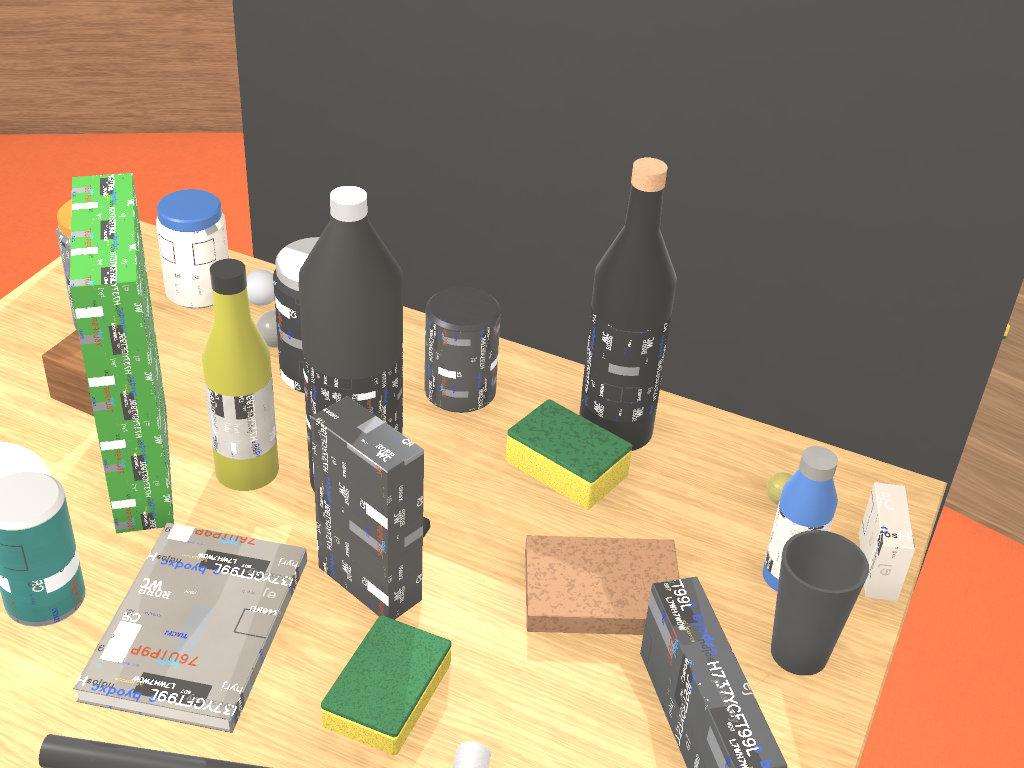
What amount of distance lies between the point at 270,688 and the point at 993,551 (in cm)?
186.4

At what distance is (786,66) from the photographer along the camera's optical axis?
1.449 metres

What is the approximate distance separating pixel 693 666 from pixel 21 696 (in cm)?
53.0

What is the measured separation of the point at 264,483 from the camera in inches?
49.78

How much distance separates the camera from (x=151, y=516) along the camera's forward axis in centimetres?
120.5

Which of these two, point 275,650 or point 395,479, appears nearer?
point 395,479

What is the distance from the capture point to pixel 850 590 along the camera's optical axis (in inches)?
41.25

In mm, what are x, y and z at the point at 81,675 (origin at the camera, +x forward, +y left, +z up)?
(1064, 341, -231)

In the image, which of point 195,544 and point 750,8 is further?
point 750,8

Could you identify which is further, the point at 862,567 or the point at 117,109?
the point at 117,109

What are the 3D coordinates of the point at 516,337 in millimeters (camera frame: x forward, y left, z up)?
(1835, -6, 64)

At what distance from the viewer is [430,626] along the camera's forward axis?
114.4 cm

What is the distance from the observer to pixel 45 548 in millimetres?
1069

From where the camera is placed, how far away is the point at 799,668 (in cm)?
111.7

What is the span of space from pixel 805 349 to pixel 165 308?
29.90 inches

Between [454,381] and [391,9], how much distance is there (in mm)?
543

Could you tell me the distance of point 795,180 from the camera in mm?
1521
